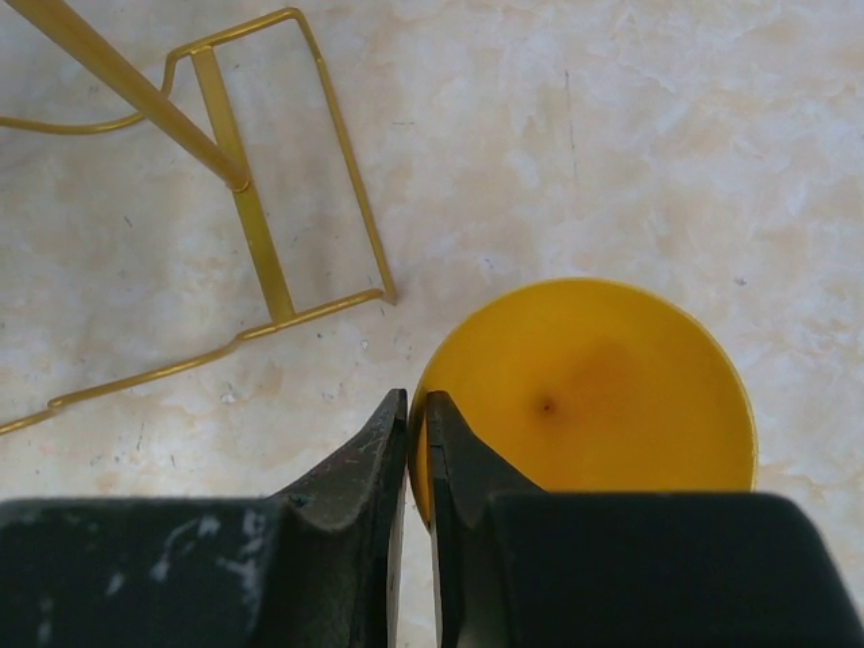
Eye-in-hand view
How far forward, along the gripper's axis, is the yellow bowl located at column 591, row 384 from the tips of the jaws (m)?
Roughly 0.017 m
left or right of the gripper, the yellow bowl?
Right
